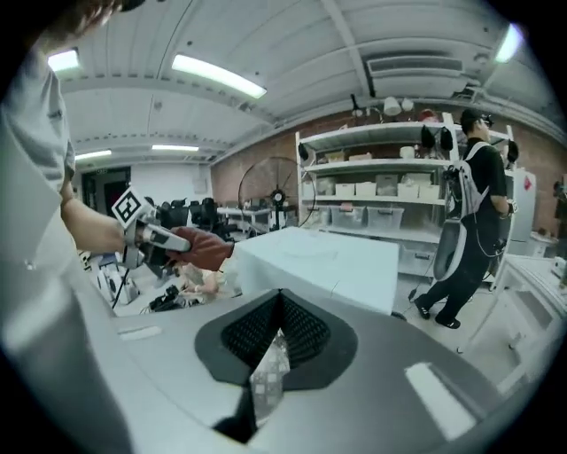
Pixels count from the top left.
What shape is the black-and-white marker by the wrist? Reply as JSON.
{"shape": "square"}
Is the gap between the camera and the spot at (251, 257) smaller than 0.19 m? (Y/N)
N.
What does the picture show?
It shows a fisheye view from a gripper in a cluttered workroom with two people, shelves and a white-topped table.
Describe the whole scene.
A fisheye view shows a workshop-like room with a white table, metal shelves holding bins, and a large standing fan. A person on the left wears a dark red glove and has a device with a black-and-white marker at the wrist. Another person in black clothes with a backpack stands on the right.
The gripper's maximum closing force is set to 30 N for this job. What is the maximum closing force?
30 N
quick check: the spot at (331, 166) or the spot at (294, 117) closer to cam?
The spot at (331, 166).
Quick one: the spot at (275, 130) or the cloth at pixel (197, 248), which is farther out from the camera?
The spot at (275, 130).
